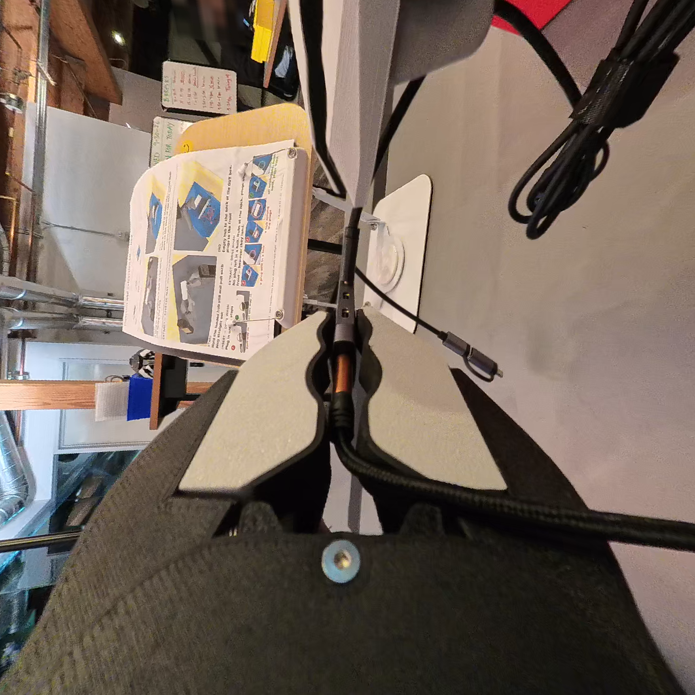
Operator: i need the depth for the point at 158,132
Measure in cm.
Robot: 134.0 cm
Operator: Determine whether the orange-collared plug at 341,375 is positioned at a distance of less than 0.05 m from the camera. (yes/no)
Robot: no
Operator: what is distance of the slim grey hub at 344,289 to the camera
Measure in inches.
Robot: 5.5 in
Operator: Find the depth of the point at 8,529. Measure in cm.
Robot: 281.3 cm
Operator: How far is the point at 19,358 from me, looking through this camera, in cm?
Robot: 312.0 cm
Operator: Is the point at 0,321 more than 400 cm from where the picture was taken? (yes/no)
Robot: no
